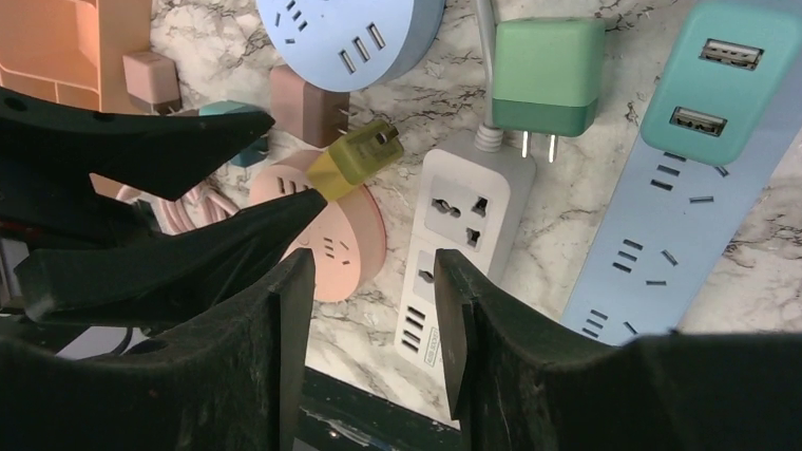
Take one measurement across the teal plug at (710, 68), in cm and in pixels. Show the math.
Real size ≈ 2.5 cm
Edges: (674, 50), (771, 98)
Apparent size = √((771 - 674)² + (98 - 50)²) = 108 px
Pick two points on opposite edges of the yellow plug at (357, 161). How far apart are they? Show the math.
Real size ≈ 2.7 cm
Edges: (340, 137), (369, 178)
Apparent size = √((369 - 340)² + (178 - 137)²) = 50 px
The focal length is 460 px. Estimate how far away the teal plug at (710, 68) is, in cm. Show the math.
Depth = focal length × real size / apparent size = 460 × 2.5 / 108 = 10.6 cm
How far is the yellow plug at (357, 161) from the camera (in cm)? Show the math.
Depth = focal length × real size / apparent size = 460 × 2.7 / 50 = 24.8 cm
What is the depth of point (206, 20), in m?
0.33
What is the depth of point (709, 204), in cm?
16.8
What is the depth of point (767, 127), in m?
0.15
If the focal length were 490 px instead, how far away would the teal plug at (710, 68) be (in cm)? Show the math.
Depth = focal length × real size / apparent size = 490 × 2.5 / 108 = 11.3 cm
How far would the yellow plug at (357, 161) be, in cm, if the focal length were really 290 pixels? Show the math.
Depth = focal length × real size / apparent size = 290 × 2.7 / 50 = 15.7 cm
